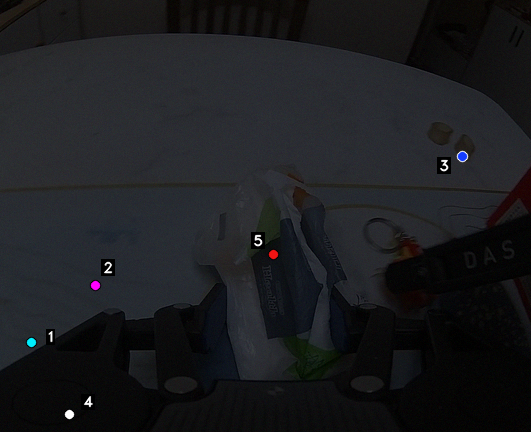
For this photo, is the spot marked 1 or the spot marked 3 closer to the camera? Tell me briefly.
Closer: the spot marked 1

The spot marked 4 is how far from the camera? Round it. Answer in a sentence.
It's about 4cm away.

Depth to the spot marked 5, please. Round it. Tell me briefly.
13cm.

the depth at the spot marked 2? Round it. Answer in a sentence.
The camera is 16cm from the spot marked 2.

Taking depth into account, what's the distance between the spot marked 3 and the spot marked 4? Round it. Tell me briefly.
Just about 38cm.

